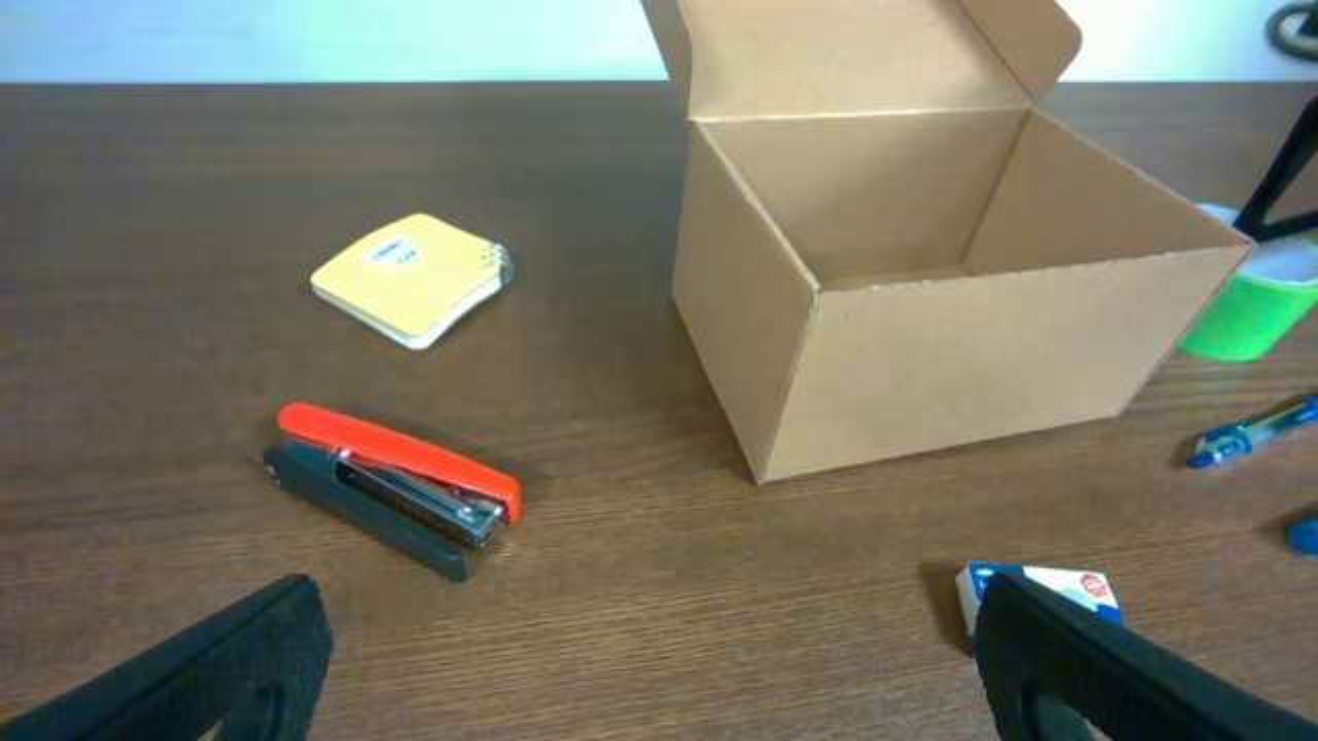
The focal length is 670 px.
Q1. The cardboard box at (927, 291) is how far from the camera, in m? Answer in a sentence.
A1. That's 0.227 m.

Q2. How far apart are the red stapler at (414, 492) and the cardboard box at (927, 291) in real space, point to point, in m? Tell me briefly.
A2. Looks like 0.198 m.

Q3. Let me know whether the red stapler at (414, 492) exceeds 0.02 m in width.
A3. yes

